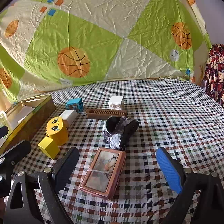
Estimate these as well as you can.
depth to the flat pink framed box at (104,172) (inches): 4.6
depth reading for the blue block at (74,106) (inches): 10.9
3D distance between pixel (140,79) and the flat pink framed box at (104,172) (inches): 18.0
farthest of the white studded block at (116,103) and the sequined pouch at (120,132): white studded block
pixel (121,157) depth from viewpoint (inches): 5.2
the brown comb at (106,113) camera distance (inches): 9.4
